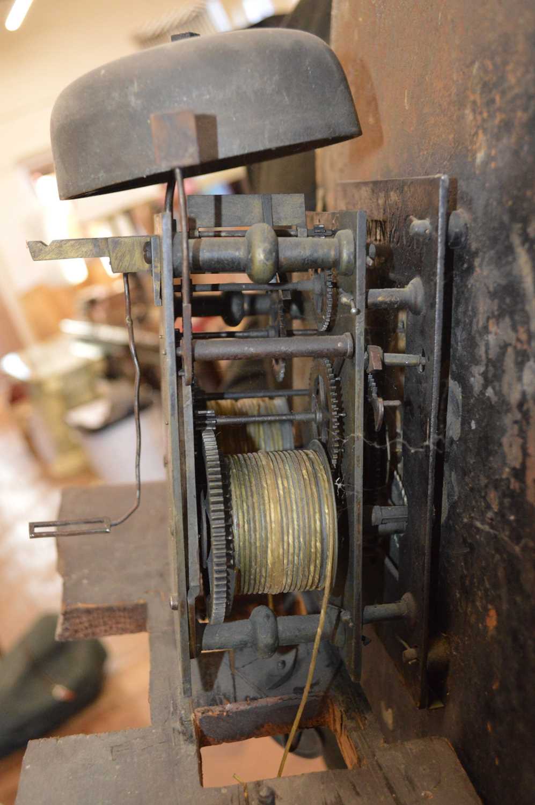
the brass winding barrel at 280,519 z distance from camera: 0.252 m
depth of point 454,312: 0.238 m
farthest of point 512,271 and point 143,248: point 143,248
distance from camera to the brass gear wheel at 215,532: 0.240 m
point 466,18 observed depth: 0.223 m
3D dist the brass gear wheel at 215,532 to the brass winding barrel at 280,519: 0.023 m
